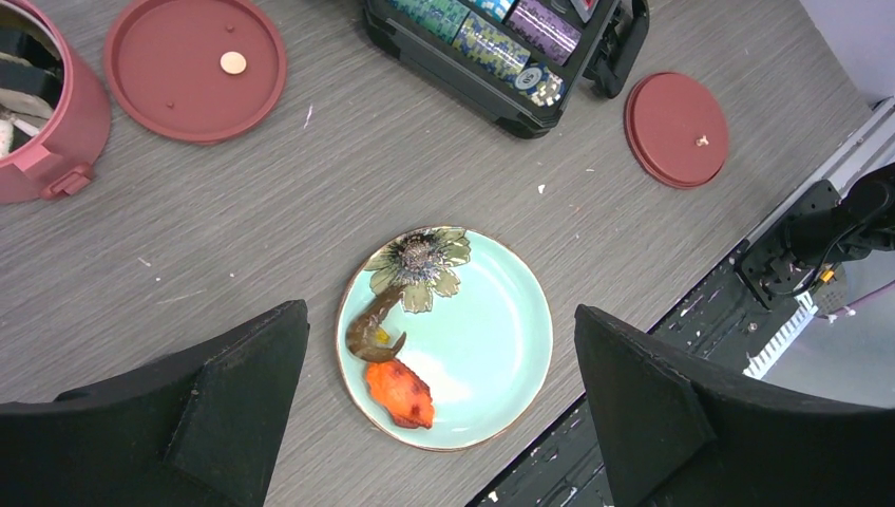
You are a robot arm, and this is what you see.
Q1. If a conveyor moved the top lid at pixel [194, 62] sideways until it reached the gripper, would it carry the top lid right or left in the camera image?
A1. Right

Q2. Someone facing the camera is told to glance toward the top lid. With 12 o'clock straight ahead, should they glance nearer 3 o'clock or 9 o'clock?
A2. 3 o'clock

